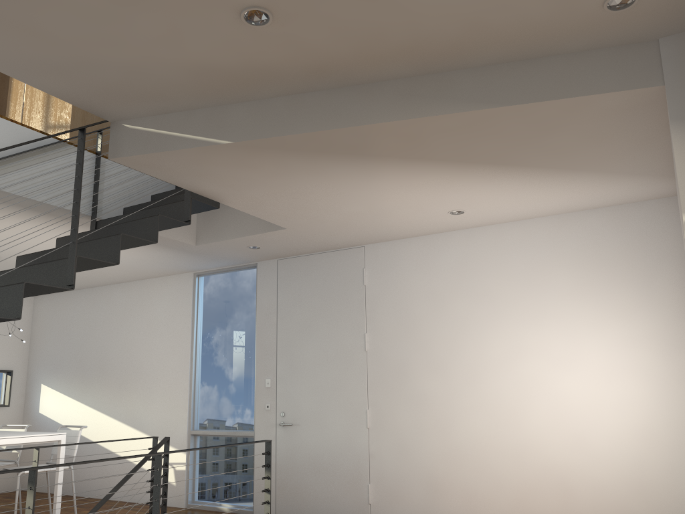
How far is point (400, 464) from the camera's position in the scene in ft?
14.5

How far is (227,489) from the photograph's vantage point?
17.4 feet

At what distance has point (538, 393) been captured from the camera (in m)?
4.01

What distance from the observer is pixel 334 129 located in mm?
2761

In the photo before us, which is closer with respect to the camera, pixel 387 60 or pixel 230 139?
pixel 387 60

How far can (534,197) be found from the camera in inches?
149

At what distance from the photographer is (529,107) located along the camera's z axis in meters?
2.57

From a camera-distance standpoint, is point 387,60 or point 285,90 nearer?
point 387,60

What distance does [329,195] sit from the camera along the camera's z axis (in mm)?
3675

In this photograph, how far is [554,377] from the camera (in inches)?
156

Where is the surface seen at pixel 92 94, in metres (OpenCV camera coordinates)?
(-1.18, -0.85, 2.81)

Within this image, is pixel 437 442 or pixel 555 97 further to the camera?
pixel 437 442

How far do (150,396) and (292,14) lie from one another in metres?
4.57

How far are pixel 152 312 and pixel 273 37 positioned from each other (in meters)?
4.23

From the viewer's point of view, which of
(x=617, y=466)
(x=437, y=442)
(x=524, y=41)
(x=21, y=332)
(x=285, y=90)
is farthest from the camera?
(x=21, y=332)

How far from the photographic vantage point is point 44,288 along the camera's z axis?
8.98ft

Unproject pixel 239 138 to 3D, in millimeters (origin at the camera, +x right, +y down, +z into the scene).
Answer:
(-502, -649, 2879)

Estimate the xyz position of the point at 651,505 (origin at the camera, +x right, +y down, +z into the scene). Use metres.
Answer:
(1.86, 1.40, 3.57)

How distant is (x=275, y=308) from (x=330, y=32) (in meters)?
3.21

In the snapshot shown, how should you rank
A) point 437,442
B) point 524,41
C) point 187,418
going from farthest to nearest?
point 187,418 → point 437,442 → point 524,41

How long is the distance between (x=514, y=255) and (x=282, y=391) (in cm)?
223

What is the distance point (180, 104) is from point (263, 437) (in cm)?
313

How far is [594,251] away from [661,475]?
1.44 m
